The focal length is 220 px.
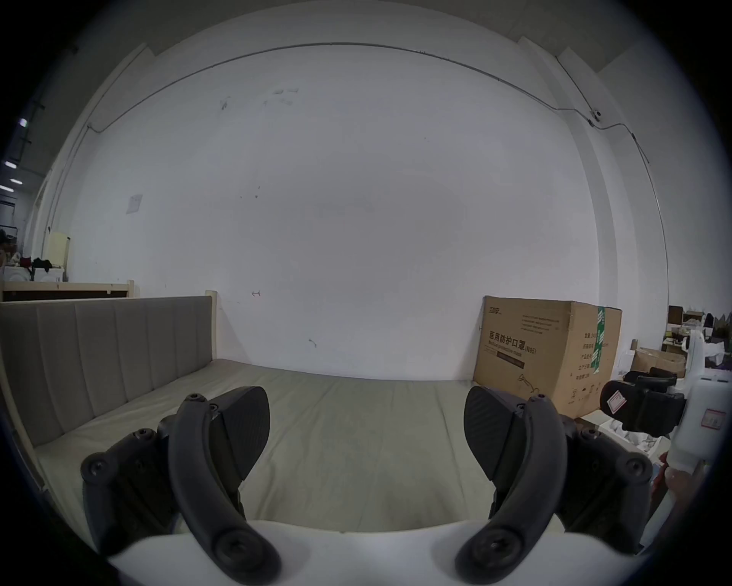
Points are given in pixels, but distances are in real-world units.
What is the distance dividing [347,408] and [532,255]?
139.5cm

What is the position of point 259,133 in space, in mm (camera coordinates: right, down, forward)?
(-690, -1038, 1036)

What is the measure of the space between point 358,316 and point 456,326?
1.775 feet

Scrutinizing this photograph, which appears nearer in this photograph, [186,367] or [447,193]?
[186,367]

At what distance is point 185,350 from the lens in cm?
74.1

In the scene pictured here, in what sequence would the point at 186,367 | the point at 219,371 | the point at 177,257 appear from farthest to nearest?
the point at 177,257 → the point at 219,371 → the point at 186,367

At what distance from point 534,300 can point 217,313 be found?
1.566 meters

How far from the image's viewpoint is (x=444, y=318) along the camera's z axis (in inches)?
43.62

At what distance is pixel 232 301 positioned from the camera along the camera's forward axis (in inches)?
40.99

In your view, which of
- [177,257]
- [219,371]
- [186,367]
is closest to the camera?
[186,367]

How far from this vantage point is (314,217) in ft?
3.483

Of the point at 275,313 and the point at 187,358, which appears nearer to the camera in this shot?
the point at 187,358

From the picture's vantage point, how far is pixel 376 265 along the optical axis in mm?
1082

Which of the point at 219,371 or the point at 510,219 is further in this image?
the point at 510,219

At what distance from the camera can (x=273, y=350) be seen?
41.59 inches

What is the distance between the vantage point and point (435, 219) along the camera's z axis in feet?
3.602

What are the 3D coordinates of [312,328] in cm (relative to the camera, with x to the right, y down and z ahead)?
(-27.5, 17.6, 106.7)

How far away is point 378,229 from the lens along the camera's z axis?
1.081 metres

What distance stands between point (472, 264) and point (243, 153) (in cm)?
154.5

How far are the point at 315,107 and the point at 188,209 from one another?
1.057m

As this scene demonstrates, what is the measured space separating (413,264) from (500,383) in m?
0.746

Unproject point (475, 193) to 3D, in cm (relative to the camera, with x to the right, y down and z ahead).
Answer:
(65.4, -60.5, 110.8)

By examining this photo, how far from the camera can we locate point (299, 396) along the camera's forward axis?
787 mm
